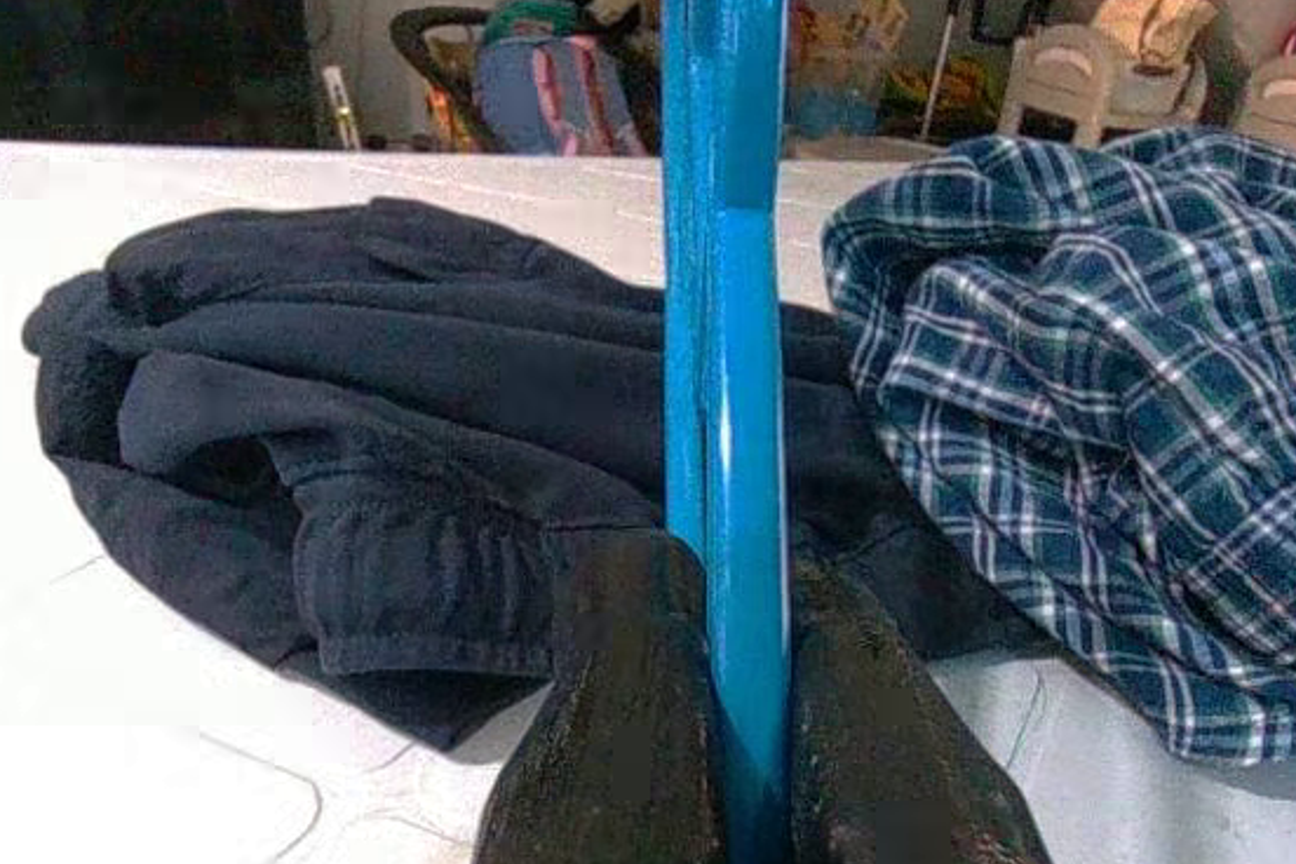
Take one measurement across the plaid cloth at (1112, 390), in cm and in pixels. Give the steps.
True size ≈ 13.6 cm
Endpoints: (1112, 146), (1112, 682)
Size in the image = 682 − 146 = 536 px
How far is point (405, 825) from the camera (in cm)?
19.0
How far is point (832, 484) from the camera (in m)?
0.25
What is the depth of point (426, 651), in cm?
20.0
